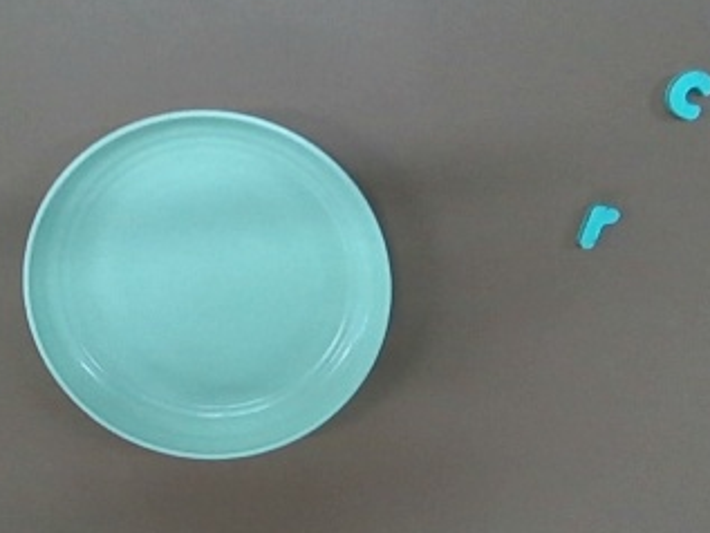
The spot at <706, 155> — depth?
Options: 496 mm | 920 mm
496 mm
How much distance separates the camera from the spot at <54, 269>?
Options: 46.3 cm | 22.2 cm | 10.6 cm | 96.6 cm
46.3 cm
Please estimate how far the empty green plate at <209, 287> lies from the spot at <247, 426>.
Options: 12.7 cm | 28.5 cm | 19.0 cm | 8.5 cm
8.5 cm
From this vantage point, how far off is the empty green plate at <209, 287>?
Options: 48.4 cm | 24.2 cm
48.4 cm
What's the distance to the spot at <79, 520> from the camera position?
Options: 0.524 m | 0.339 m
0.524 m
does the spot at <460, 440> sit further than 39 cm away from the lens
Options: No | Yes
Yes
